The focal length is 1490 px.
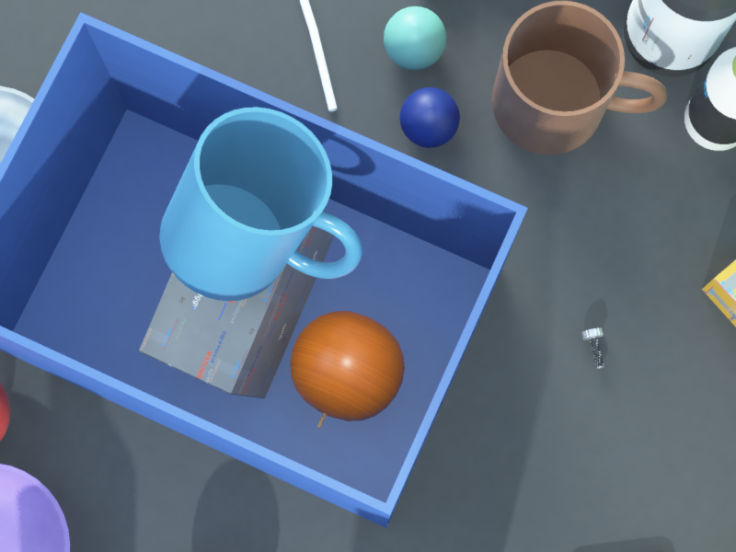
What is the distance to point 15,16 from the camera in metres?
1.096

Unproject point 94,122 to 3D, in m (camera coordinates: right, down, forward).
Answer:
(-0.188, -0.105, 1.018)

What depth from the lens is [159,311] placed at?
38.48 inches

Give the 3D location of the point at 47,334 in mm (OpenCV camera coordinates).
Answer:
(-225, 41, 1043)

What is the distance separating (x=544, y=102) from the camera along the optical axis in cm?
107.8

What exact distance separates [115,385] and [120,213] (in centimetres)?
22.4

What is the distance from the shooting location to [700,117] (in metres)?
1.039

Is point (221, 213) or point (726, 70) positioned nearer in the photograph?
point (221, 213)

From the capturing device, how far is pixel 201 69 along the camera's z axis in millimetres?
908

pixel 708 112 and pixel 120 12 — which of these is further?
pixel 120 12

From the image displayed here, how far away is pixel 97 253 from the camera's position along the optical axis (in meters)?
1.055

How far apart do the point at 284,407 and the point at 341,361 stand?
0.089 metres

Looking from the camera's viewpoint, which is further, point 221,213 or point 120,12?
point 120,12

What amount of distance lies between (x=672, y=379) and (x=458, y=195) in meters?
0.237

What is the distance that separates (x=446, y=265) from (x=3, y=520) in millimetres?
353

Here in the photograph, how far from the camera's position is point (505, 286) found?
3.456ft

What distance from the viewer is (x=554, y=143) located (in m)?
1.046
